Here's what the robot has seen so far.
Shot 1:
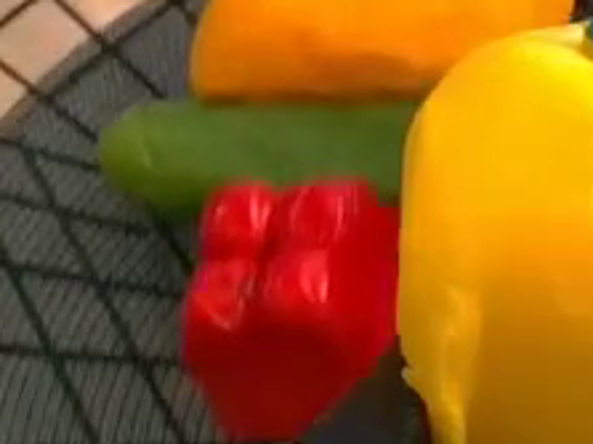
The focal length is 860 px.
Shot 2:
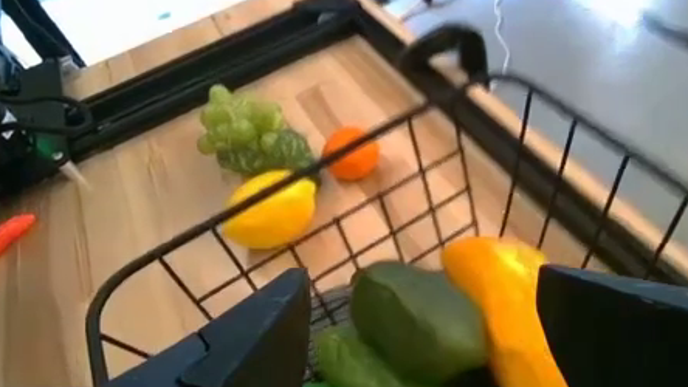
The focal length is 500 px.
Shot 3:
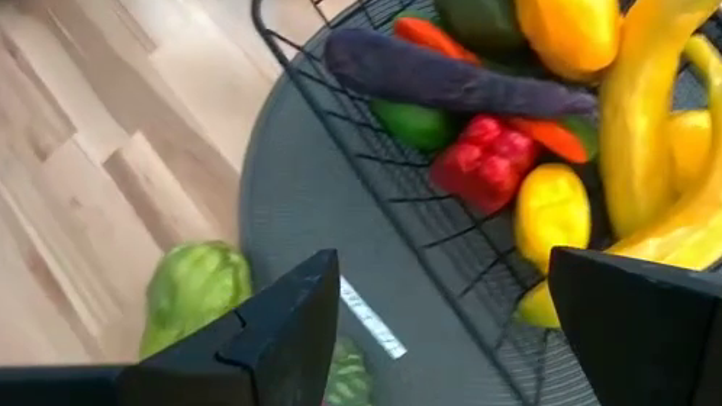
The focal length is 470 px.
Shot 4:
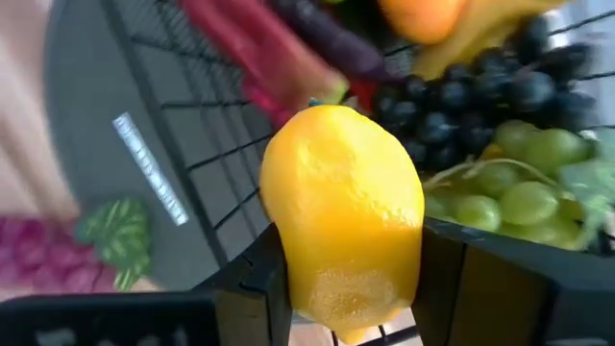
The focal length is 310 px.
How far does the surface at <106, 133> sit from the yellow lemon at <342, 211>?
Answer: About 24 cm
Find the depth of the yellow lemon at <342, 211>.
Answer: About 8 cm
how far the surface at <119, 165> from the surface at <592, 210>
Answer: About 30 cm
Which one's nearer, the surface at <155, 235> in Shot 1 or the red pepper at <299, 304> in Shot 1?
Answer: The red pepper at <299, 304> in Shot 1
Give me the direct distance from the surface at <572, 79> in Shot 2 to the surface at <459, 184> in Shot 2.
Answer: About 154 cm
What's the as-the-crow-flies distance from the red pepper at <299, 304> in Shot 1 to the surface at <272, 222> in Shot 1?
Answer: About 2 cm
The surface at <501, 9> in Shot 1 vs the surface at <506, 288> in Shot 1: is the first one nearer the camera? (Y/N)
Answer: N
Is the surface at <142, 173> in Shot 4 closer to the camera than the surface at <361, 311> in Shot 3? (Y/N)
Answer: Y
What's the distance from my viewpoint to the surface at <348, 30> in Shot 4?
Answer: About 17 cm
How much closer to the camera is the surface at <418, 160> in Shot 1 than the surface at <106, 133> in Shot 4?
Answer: 16 cm
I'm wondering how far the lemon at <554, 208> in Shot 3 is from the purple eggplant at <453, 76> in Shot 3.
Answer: About 10 cm
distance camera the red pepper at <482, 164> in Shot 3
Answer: About 27 cm
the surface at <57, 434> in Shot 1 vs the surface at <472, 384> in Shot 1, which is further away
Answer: The surface at <57, 434> in Shot 1
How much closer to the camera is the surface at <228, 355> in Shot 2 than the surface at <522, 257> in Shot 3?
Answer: 26 cm
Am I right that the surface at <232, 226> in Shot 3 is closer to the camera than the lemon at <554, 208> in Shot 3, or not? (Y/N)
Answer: N
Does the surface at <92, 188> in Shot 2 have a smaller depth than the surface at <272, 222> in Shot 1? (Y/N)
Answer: N
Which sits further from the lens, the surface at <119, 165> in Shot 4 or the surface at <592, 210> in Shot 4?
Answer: The surface at <119, 165> in Shot 4
